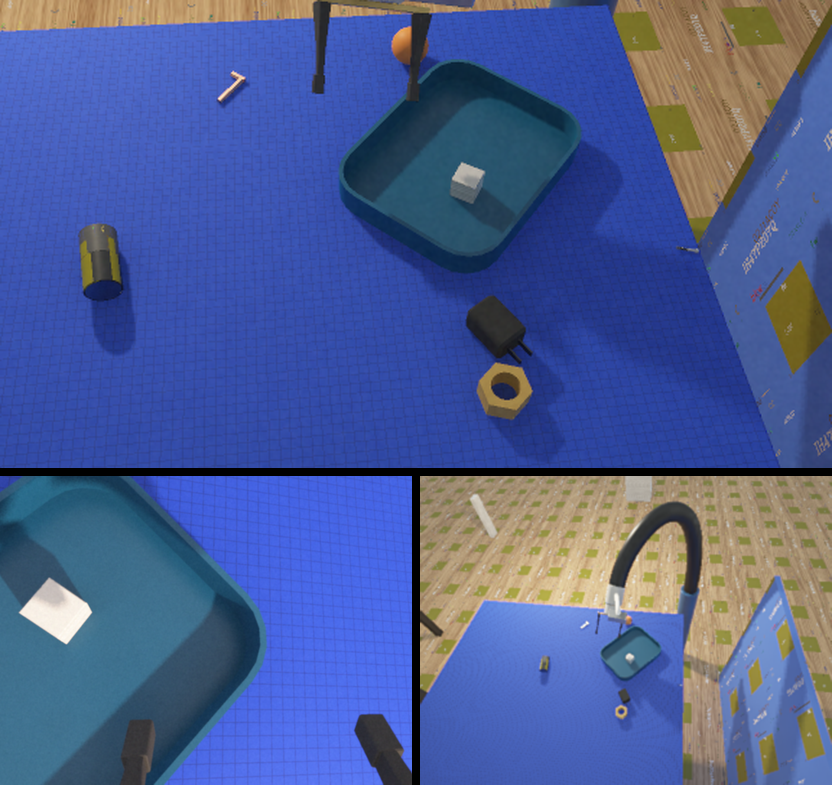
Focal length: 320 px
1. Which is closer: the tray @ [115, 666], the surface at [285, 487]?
the tray @ [115, 666]
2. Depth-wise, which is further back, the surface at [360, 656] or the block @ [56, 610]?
the surface at [360, 656]
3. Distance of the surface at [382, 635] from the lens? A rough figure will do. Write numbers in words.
twenty-five centimetres
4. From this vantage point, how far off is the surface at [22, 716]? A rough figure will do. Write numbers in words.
eighteen centimetres
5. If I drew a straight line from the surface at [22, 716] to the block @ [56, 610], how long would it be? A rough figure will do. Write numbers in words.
seven centimetres
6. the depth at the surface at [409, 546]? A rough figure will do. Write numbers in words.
twenty-seven centimetres
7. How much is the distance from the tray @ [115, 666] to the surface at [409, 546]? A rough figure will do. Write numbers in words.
twenty-five centimetres
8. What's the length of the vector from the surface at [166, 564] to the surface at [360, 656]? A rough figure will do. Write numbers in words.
sixteen centimetres
